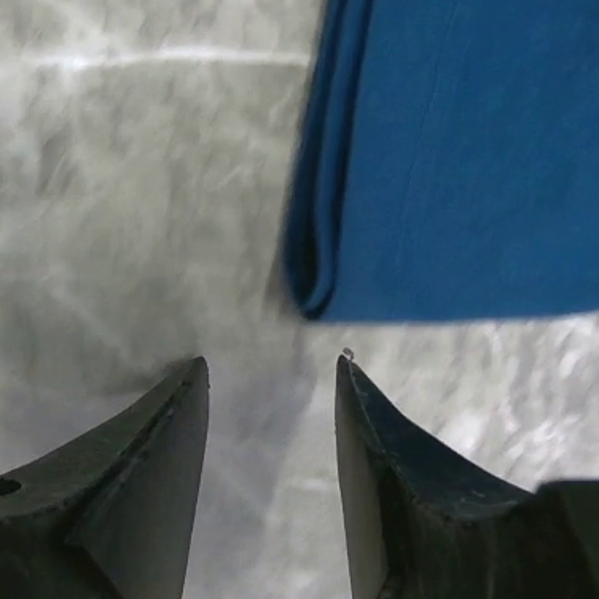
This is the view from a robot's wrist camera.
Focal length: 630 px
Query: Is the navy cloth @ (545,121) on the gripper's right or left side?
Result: right
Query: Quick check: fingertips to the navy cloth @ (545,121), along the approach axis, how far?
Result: 48 mm
